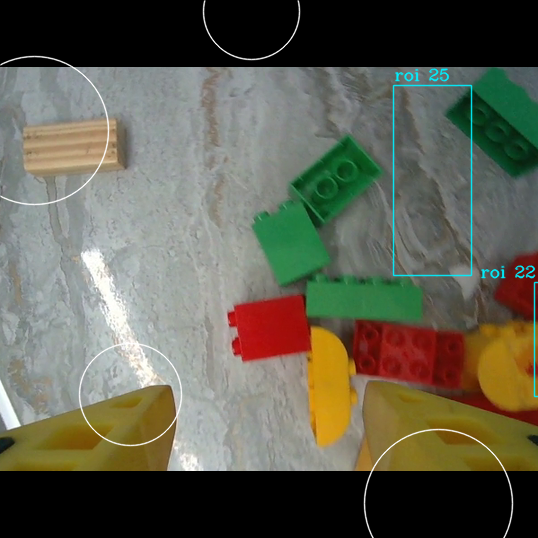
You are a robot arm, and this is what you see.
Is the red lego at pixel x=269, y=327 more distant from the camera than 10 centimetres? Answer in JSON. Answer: {"value": true}
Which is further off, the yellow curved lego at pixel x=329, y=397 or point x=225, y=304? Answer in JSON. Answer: {"value": "point x=225, y=304"}
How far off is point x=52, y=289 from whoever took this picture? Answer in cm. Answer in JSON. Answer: {"value_cm": 22.5}
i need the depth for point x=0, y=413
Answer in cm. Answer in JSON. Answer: {"value_cm": 21.7}
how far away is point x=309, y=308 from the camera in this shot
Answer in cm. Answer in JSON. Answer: {"value_cm": 19.3}
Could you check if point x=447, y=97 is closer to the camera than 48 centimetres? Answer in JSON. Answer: {"value": true}
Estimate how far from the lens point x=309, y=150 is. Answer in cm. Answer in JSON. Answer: {"value_cm": 23.3}
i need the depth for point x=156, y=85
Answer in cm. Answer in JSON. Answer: {"value_cm": 23.7}
